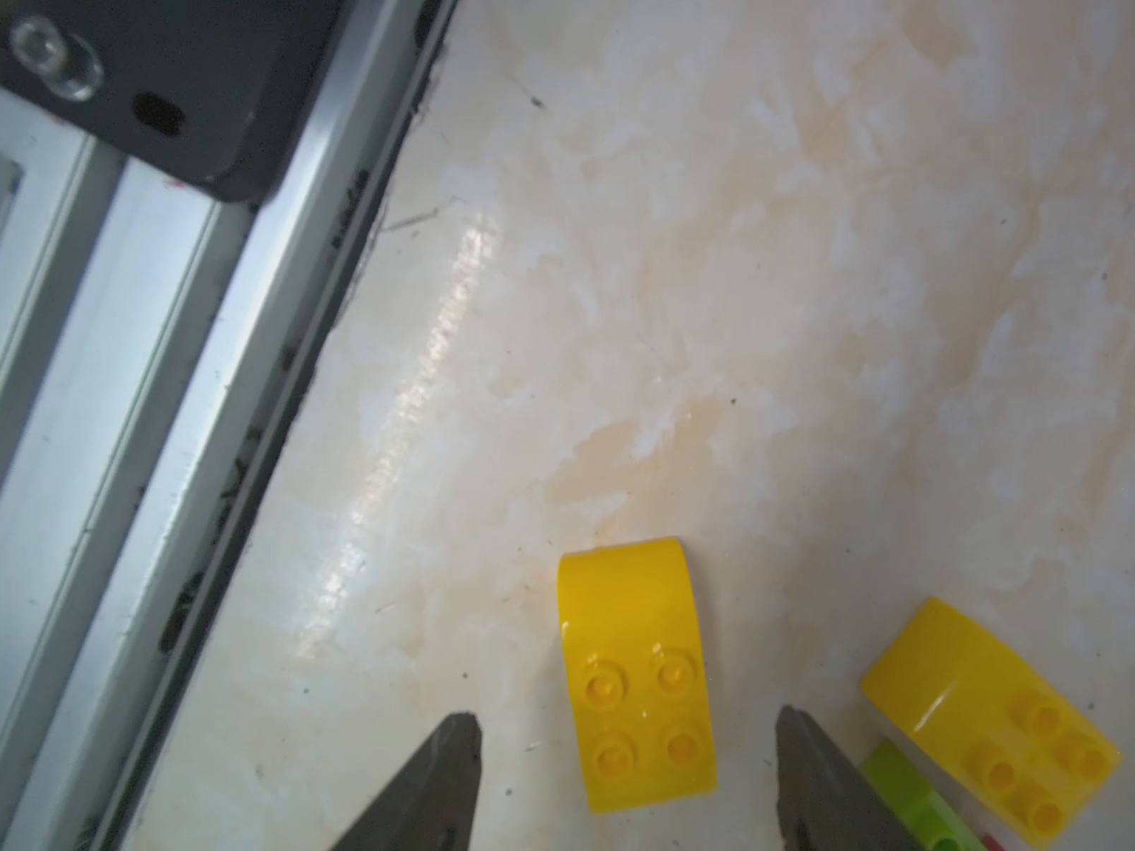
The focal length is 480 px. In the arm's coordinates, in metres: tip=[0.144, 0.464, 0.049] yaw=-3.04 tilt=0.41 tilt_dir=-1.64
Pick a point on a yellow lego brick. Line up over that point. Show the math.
Yellow lego brick: pixel (637, 678)
Going straight down, the gripper lands at: (631, 695)
Gap right in the image: about 0.001 m
Gap up in the image: about 0.004 m
Image right, in the arm's axes = (cos(yaw), sin(yaw)) = (cos(-3.04), sin(-3.04)) = (-0.995, -0.101)
Image up, in the arm's axes = (-sin(yaw), cos(yaw)) = (0.101, -0.995)
Move = gap right * image right + gap up * image up = 0.001 * (-0.995, -0.101) + 0.004 * (0.101, -0.995) = (-0.001, -0.004) m
Goal = tip + move = (0.144, 0.464) + (-0.001, -0.004) = (0.143, 0.460) m
Distance to move = sqrt((-0.001)^2 + (-0.004)^2) = 0.004 m
Lined up to begin with (within 0.02 m)? 0.004 < 0.02, so yes
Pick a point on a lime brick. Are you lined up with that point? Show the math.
Lime brick: pixel (910, 796)
Going straight down, the gripper lands at: (631, 695)
Gap right in the image: about 0.071 m
Gap up in the image: about -0.030 m
Image right, in the arm's axes = (cos(yaw), sin(yaw)) = (cos(-3.04), sin(-3.04)) = (-0.995, -0.101)
Image up, in the arm's axes = (-sin(yaw), cos(yaw)) = (0.101, -0.995)
Move = gap right * image right + gap up * image up = 0.071 * (-0.995, -0.101) + (-0.030) * (0.101, -0.995) = (-0.074, 0.023) m
Goal = tip + move = (0.144, 0.464) + (-0.074, 0.023) = (0.070, 0.487) m
Distance to move = sqrt((-0.074)^2 + 0.023^2) = 0.077 m
Lined up (within 0.02 m)? 0.077 >= 0.02, so no
